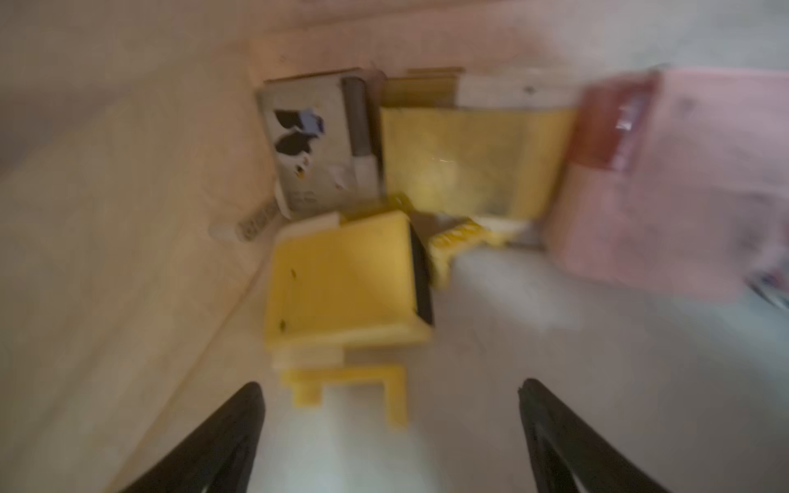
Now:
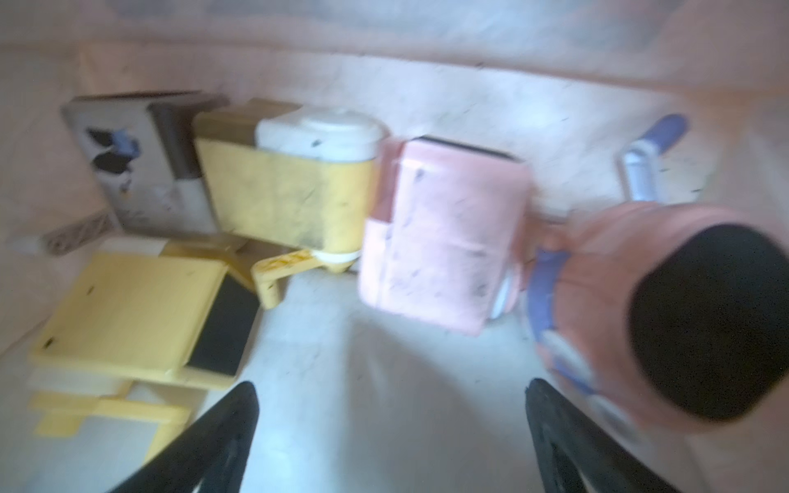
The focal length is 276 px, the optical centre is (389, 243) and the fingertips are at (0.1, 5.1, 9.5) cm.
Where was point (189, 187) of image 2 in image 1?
[363, 164]
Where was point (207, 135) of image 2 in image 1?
[392, 104]
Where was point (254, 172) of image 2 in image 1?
[443, 136]
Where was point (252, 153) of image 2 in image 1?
[445, 115]
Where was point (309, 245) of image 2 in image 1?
[489, 214]
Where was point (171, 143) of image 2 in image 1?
[354, 117]
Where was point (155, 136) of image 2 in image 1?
[342, 110]
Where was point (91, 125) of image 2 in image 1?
[278, 107]
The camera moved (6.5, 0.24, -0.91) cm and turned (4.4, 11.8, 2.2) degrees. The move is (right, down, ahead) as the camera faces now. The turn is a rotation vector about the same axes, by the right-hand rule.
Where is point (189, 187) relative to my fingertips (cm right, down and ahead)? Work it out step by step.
Same point in image 1: (363, 164)
Lens distortion: small
Without the rotation = (363, 164) rotated by (-4.4, -11.8, -2.2) degrees = (302, 186)
Shift in x = 302 − 189 = 113 px
Pixels from centre = 302 − 389 = -87 px
Depth = (focal length × move right − pixels from centre × move ahead) ÷ shift = (276 × 6.5 − (-87) × (-0.91)) ÷ 113 = (1794 − 79.17) ÷ 113 = 1714.83 ÷ 113 = 15.2 cm
Right of the camera ≈ -11.1 cm
Down from the camera ≈ -2.8 cm
From the fingertips = (right, down, depth) − fingertips = (-11.1, -2.8, 15.2) − (0.1, 5.1, 9.5) = (-11.2, -7.9, 5.7) cm
Would closing now pinch that exact spot? no
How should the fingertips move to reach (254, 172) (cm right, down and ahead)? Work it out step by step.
Same point in image 1: (443, 136)
Lens distortion: small
Without the rotation = (443, 136) rotated by (-4.4, -11.8, -2.2) degrees = (381, 161)
Shift in x = 381 − 254 = 127 px
Pixels from centre = 381 − 389 = -8 px
Depth = (focal length × move right − pixels from centre × move ahead) ÷ shift = (276 × 6.5 − (-8) × (-0.91)) ÷ 127 = (1794 − 7.28) ÷ 127 = 1786.72 ÷ 127 = 14.1 cm
Right of the camera ≈ -6.9 cm
Down from the camera ≈ -3.3 cm
From the fingertips = (right, down, depth) − fingertips = (-6.9, -3.3, 14.1) − (0.1, 5.1, 9.5) = (-7.0, -8.4, 4.6) cm
Would closing now pinch that exact spot? no
